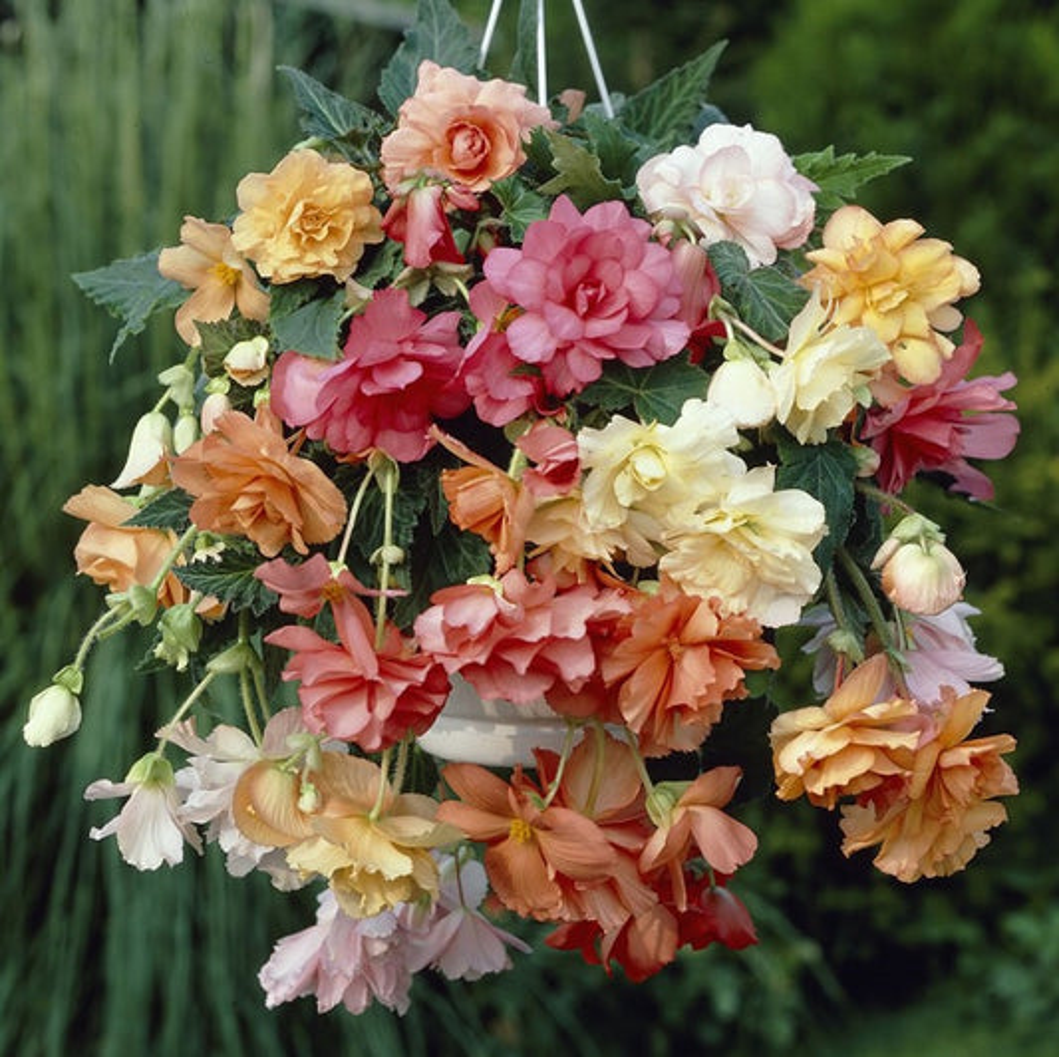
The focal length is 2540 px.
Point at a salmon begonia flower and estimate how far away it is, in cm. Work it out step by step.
Position in the image: (936, 797)
Edges: (881, 869), (988, 696)
Apparent span = sqrt((988 - 881)**2 + (869 - 696)**2) = 203 px
Actual span ~ 9.5 cm
Depth = focal length * actual span / apparent span = 2540 * 9.5 / 203 = 118.9 cm
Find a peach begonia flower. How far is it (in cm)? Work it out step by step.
Position in the image: (346, 829)
Edges: (239, 781), (436, 871)
Apparent span = sqrt((436 - 239)**2 + (871 - 781)**2) = 217 px
Actual span ~ 9.9 cm
Depth = focal length * actual span / apparent span = 2540 * 9.9 / 217 = 115.9 cm
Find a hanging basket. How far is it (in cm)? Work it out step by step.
Position in the image: (491, 730)
Edges: (420, 736), (565, 732)
Apparent span = sqrt((565 - 420)**2 + (736 - 732)**2) = 145 px
Actual span ~ 7.6 cm
Depth = focal length * actual span / apparent span = 2540 * 7.6 / 145 = 133.1 cm
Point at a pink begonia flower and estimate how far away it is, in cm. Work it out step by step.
Position in the image: (589, 295)
Edges: (483, 267), (688, 326)
Apparent span = sqrt((688 - 483)**2 + (326 - 267)**2) = 213 px
Actual span ~ 9.9 cm
Depth = focal length * actual span / apparent span = 2540 * 9.9 / 213 = 118.1 cm
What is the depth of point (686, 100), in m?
1.405
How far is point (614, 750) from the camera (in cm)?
121.3
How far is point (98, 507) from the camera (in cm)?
126.9
